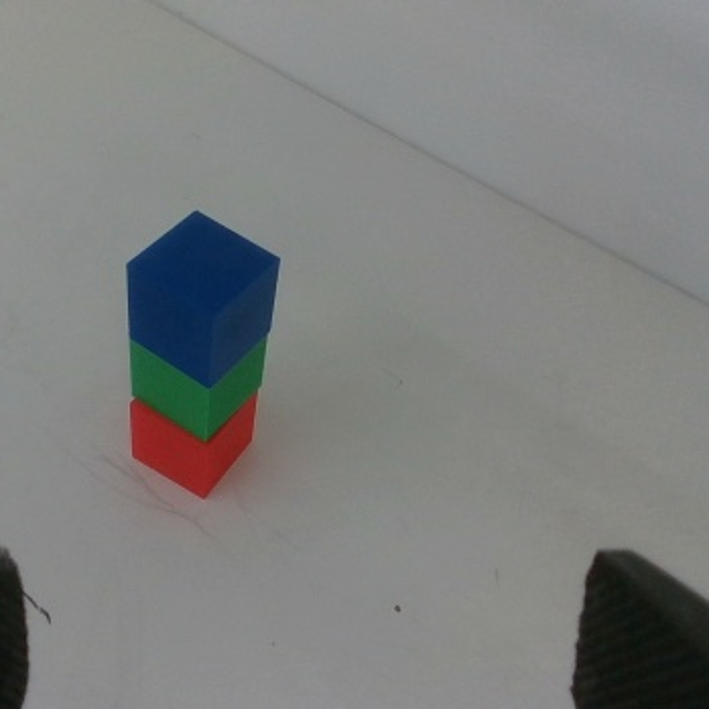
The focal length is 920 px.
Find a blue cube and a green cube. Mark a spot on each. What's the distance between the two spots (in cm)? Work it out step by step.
Blue cube: at (202, 277), depth ≈ 41.3 cm
Green cube: at (198, 405), depth ≈ 45.4 cm
Difference across the image ≈ 6.0 cm
Depth difference = 45.4 - 41.3 = 4.1 cm
Total distance = sqrt(difference across the image^2 + depth difference^2) = sqrt(6.0^2 + 4.1^2) = 7.3 cm
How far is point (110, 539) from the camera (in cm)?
50.0
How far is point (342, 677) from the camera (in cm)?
46.4
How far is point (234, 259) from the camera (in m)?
0.422
